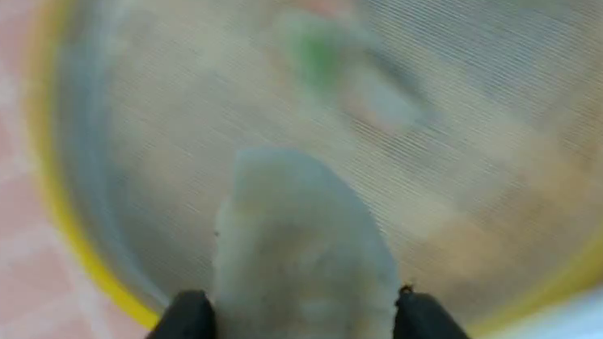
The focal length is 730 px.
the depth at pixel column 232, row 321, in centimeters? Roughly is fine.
11 cm
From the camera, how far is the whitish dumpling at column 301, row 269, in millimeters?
115 mm
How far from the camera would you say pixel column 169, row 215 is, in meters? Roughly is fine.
0.31 m
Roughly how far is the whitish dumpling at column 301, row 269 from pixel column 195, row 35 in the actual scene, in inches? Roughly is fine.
8 in
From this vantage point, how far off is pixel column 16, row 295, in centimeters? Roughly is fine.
34 cm
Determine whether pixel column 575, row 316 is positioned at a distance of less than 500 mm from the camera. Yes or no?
yes
